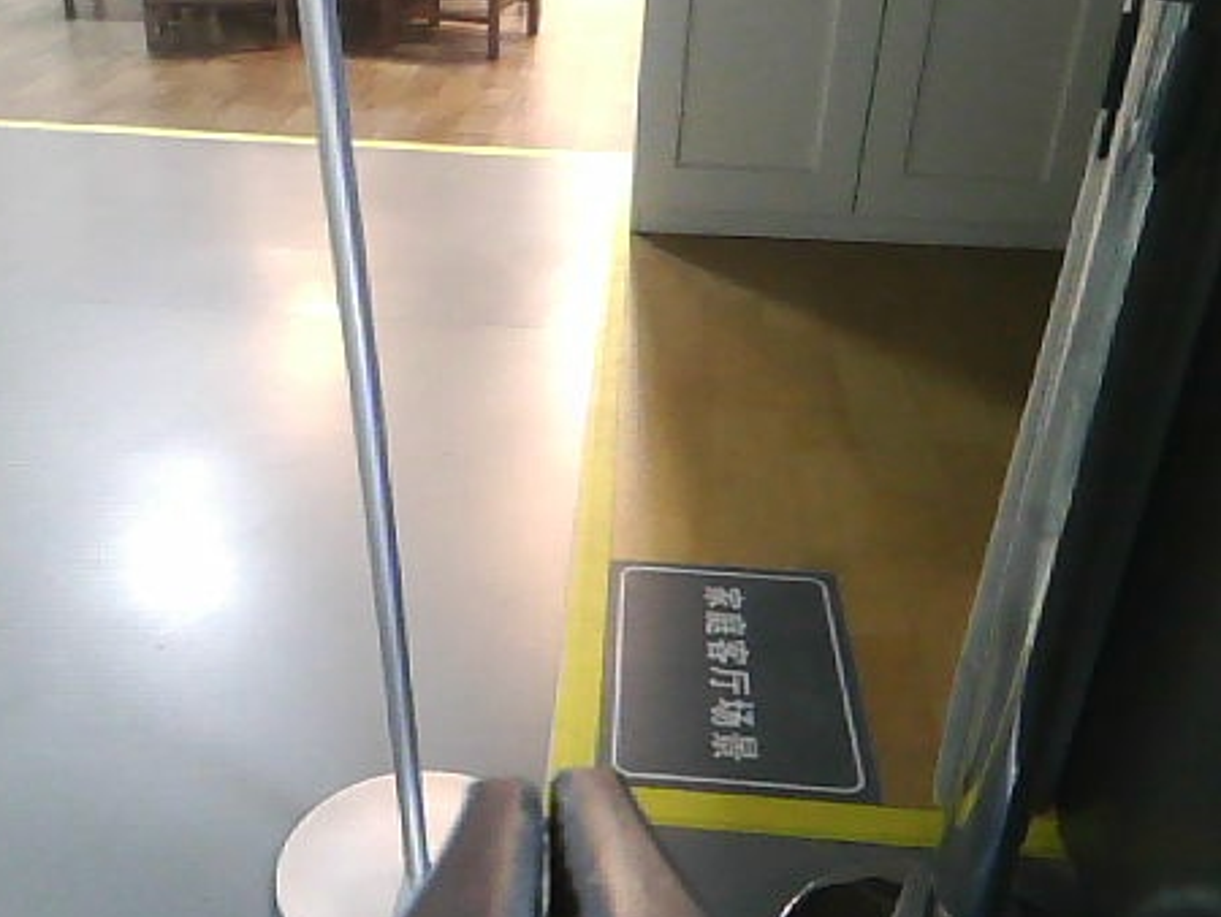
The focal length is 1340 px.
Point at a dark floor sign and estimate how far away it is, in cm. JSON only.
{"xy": [731, 668], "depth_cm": 158.4}
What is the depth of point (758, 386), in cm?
220.7
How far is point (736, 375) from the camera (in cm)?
223.7
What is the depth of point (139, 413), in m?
2.130
